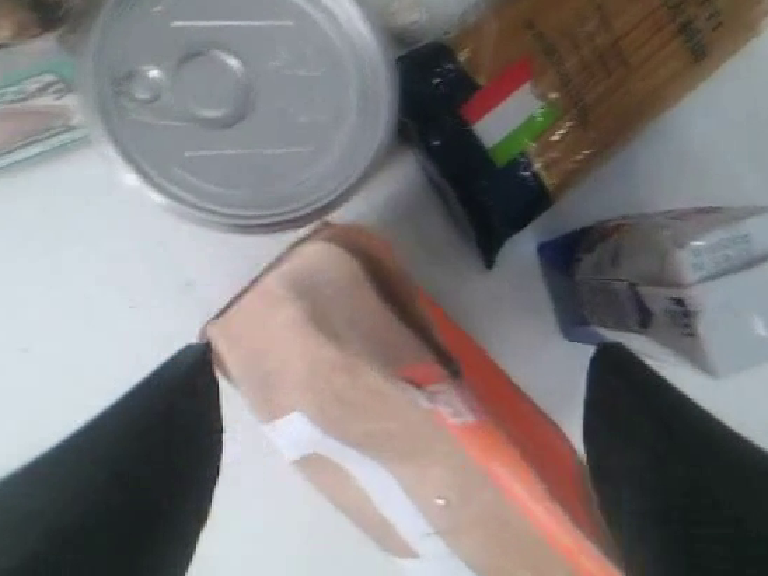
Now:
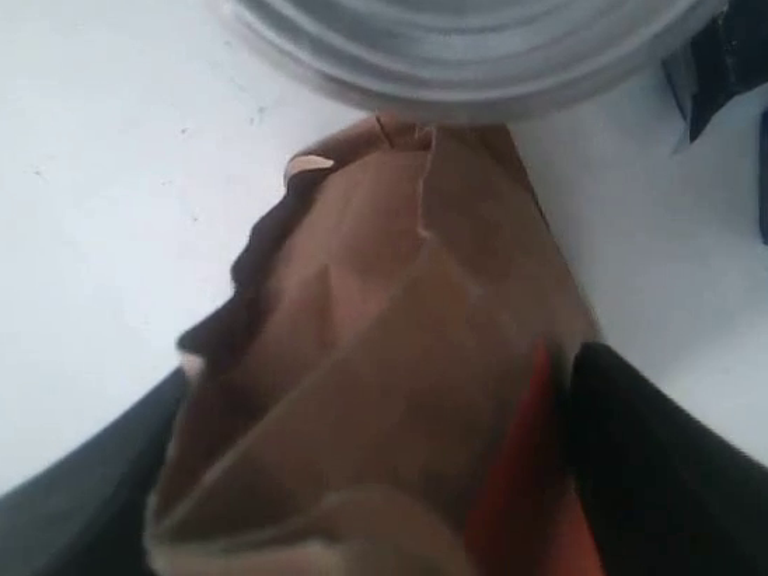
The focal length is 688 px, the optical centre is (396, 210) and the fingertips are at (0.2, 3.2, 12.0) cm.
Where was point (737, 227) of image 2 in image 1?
[542, 328]
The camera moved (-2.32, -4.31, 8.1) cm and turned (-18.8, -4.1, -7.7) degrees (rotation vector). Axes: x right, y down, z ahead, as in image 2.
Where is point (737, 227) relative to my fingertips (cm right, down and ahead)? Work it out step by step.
Same point in image 1: (542, 328)
Lens distortion: small
With the camera's turn undone = (542, 328) rotated by (18.8, 4.1, 7.7) degrees = (591, 123)
Disparity in x = 591 - 737 = -146 px
Pixels from centre = 591 - 396 = 195 px
Depth = (focal length * move right - pixels from centre * move ahead) / disparity = (688 * (-2.32) - 195 * 8.1) / (-146) = (-1596.16 - 1579.5) / (-146) = -3175.66 / (-146) = 21.8 cm
Right of the camera = (x - centre x) * depth / focal length = (737 - 396) * 21.8 / 688 = 10.8 cm
Down from the camera = (y - centre y) * depth / focal length = (227 - 210) * 21.8 / 688 = 0.5 cm
From the fingertips = (right, down, depth) - fingertips = (10.8, 0.5, 21.8) - (0.2, 3.2, 12.0) = (10.6, -2.7, 9.8) cm
Between the fingers? no
